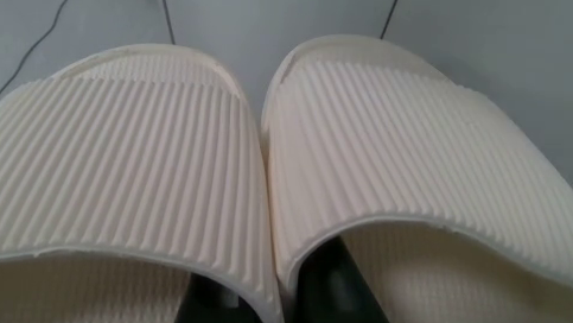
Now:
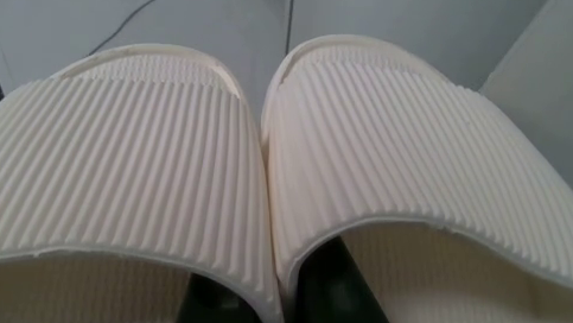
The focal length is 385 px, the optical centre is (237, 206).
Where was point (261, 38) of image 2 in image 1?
hidden
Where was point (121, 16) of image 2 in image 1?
[17, 60]
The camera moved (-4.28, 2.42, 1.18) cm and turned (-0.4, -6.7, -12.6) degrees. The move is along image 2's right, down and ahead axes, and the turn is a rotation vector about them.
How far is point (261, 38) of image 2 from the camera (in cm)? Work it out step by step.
Match in image 1: hidden, so can't triangulate
Depth ~ 93.1 cm
